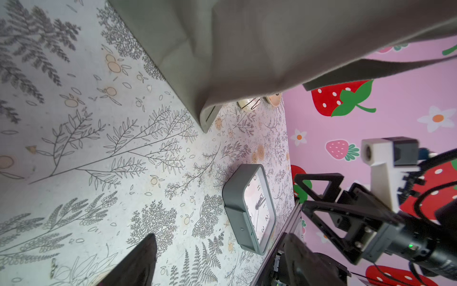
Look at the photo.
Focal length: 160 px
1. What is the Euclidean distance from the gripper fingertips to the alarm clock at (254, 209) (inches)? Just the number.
8.7
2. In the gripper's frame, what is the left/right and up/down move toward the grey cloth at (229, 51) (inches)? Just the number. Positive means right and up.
(0.3, 3.8)
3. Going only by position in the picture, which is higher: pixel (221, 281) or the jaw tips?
the jaw tips
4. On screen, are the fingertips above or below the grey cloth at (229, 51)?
below
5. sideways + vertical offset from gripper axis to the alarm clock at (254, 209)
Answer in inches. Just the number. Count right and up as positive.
(2.4, -5.6)
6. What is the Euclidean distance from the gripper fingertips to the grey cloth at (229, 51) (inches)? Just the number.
6.2
